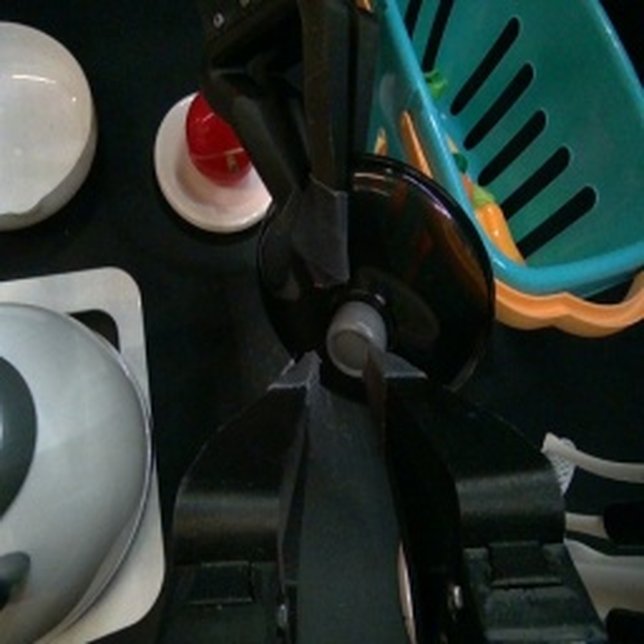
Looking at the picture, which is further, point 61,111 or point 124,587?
point 61,111

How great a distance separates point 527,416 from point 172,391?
0.273m

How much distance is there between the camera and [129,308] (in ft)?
0.825

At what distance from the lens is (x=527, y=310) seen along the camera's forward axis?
0.203 metres

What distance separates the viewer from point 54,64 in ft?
0.933

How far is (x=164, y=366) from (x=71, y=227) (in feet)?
0.322

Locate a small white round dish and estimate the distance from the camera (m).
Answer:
(194, 199), 0.290 m

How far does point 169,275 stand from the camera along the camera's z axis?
0.898ft

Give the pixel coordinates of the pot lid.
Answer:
[416,252]

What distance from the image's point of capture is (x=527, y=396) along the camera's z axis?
12.86 inches

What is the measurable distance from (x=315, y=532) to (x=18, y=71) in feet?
1.053

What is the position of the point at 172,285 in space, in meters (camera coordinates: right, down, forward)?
(-0.105, -0.018, 0.272)

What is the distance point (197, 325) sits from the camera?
0.269 meters

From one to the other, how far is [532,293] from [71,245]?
28.5cm

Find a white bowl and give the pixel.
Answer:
(36, 114)

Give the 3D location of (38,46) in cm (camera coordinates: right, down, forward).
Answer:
(-20.7, -14.9, 28.5)

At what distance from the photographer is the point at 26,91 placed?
280 millimetres

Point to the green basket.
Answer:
[516, 152]

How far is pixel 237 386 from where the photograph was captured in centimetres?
26.4
